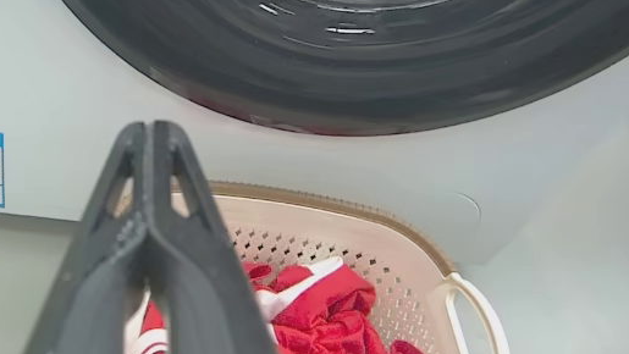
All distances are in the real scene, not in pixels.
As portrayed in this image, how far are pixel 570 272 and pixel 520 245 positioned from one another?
0.067 m

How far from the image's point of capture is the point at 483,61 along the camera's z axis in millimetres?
473

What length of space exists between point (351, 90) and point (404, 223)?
0.139 metres

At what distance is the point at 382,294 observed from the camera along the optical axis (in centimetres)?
57.7

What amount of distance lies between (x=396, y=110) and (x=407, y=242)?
0.127 m

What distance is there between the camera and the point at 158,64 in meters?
0.404

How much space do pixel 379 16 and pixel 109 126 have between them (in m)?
0.226

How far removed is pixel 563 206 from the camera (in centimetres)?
96.2

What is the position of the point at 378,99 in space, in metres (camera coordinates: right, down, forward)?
(0.044, -0.057, 0.464)

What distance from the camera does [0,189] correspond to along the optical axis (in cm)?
51.1

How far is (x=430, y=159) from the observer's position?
0.577 metres

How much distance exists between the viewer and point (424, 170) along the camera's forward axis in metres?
0.586

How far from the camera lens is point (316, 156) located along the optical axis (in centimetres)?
54.5

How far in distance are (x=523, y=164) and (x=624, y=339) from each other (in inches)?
13.41

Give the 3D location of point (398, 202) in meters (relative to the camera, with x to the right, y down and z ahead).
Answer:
(0.075, 0.023, 0.616)

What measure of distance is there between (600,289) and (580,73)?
461mm

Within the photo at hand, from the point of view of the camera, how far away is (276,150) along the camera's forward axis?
1.741 ft

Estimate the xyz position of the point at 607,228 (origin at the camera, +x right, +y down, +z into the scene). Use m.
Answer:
(0.394, 0.068, 0.973)
